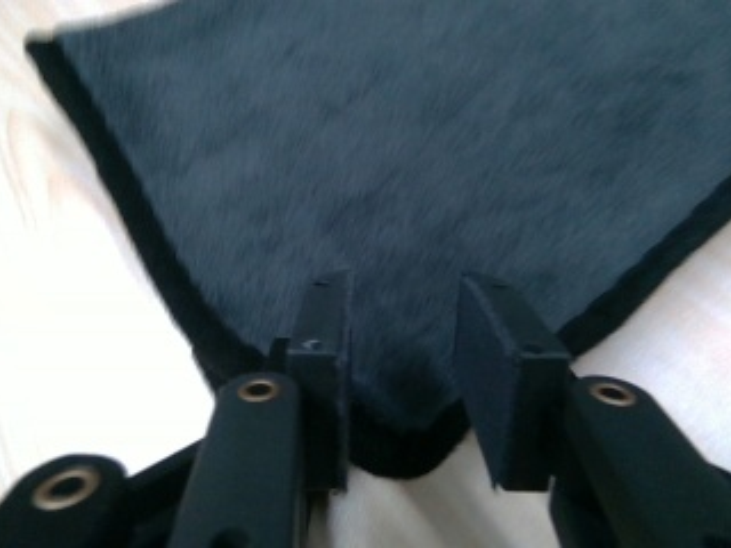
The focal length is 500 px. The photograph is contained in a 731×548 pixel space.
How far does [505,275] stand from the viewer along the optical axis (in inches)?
4.95

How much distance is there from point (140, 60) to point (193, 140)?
0.048m

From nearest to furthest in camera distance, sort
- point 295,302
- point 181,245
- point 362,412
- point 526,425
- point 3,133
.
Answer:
point 526,425 → point 362,412 → point 295,302 → point 181,245 → point 3,133

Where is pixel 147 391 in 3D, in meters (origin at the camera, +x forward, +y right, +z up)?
(0.133, -0.059, -0.032)

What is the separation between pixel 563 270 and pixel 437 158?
51 mm

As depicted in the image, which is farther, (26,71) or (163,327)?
(26,71)

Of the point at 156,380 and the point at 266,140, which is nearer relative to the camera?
the point at 156,380

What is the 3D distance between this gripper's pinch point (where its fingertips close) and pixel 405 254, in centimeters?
3.2

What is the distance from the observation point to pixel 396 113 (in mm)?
164

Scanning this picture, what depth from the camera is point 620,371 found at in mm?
125

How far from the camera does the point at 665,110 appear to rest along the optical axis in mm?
155

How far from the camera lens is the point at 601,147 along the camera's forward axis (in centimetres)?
15.1

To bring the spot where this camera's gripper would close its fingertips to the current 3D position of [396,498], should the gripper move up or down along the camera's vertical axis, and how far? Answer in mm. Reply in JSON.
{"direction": "down", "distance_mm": 46}

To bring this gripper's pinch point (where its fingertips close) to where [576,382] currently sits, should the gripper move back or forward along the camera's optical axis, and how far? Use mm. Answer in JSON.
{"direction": "back", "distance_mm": 42}

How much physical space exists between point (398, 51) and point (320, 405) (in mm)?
145

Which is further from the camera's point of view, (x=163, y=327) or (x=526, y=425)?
(x=163, y=327)

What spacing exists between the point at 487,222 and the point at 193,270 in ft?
0.289

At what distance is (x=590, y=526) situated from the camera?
0.064 m

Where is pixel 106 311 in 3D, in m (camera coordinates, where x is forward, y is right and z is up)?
(0.146, -0.077, -0.011)

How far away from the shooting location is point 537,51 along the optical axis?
171mm

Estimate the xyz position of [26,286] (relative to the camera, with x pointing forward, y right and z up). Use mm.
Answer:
(152, -106, -4)

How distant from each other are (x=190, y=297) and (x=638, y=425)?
0.386 ft

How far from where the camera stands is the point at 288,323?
0.123m

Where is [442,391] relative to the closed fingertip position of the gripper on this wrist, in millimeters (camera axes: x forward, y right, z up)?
(1, 11, -20)

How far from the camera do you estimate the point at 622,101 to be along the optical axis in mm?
158

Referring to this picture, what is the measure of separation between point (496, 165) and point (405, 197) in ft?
0.096

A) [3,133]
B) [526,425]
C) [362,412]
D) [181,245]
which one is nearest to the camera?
[526,425]
